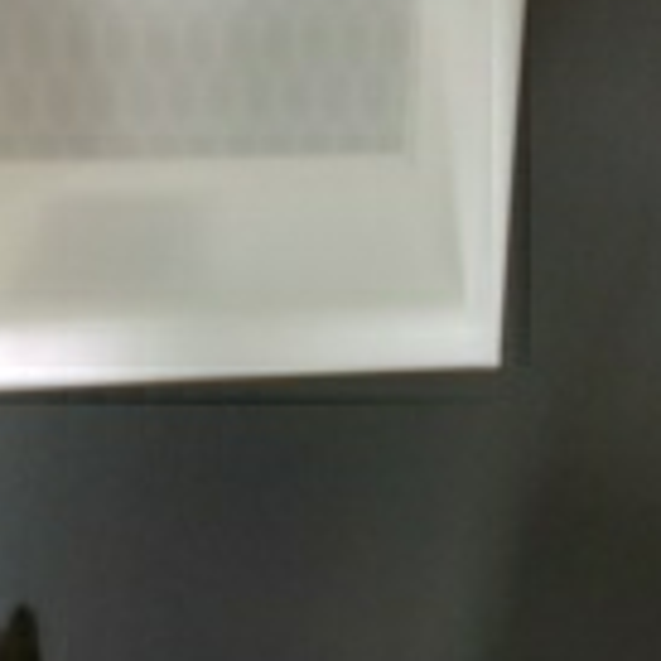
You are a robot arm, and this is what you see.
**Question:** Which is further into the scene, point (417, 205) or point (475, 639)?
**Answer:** Point (475, 639) is more distant.

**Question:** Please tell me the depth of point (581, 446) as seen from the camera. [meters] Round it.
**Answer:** Approximately 0.16 meters.

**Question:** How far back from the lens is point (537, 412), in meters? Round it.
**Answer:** Maybe 0.16 meters.

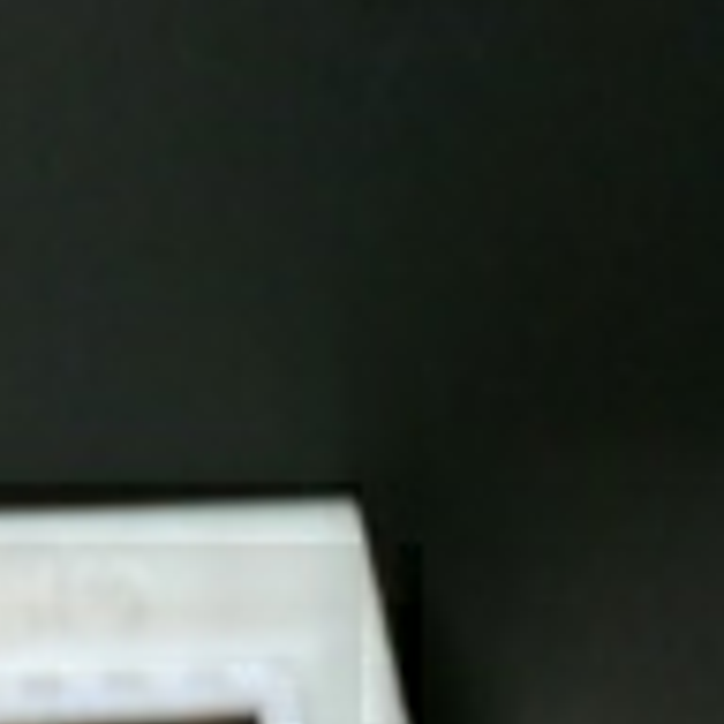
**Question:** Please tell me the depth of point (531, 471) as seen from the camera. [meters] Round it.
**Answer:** Approximately 0.08 meters.

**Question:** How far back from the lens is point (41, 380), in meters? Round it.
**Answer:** Maybe 0.08 meters.

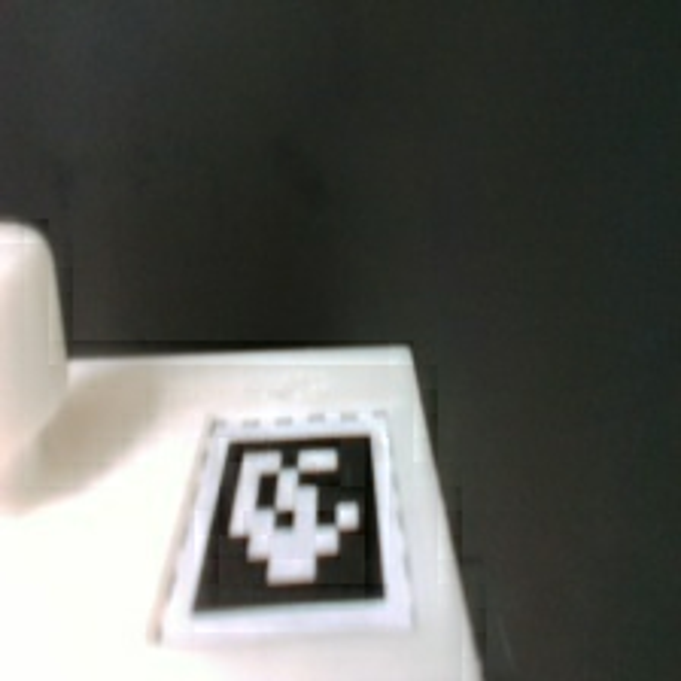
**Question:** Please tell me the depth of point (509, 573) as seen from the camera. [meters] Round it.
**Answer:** Approximately 0.16 meters.

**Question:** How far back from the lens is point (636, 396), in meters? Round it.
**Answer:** Maybe 0.15 meters.

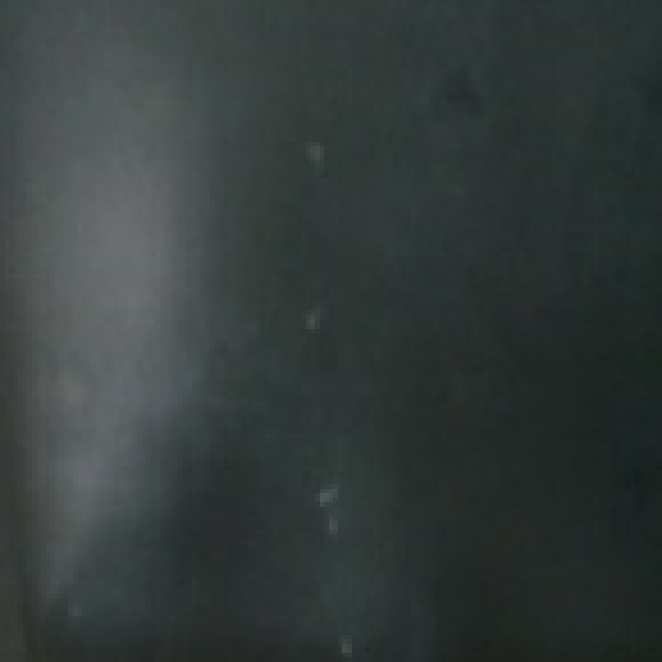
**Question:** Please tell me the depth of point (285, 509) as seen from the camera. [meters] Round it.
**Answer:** Approximately 0.10 meters.

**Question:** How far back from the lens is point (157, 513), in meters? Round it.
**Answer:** Maybe 0.10 meters.

